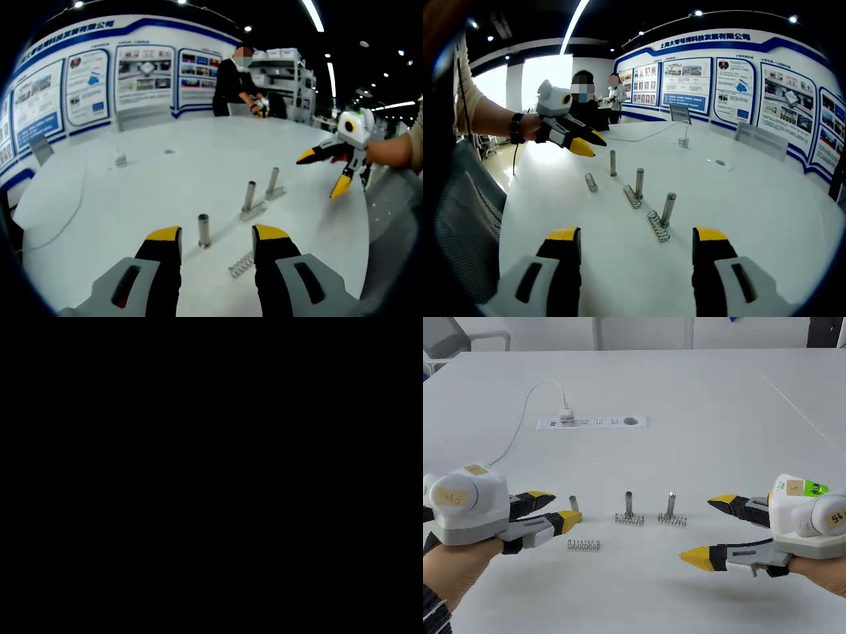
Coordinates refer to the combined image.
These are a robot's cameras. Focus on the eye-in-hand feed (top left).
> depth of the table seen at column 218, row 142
56.2 centimeters
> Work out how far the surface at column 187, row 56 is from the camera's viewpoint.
180.8 centimeters
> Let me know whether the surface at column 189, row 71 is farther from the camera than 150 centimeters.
Yep
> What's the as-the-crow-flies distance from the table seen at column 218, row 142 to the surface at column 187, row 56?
213.0 centimeters
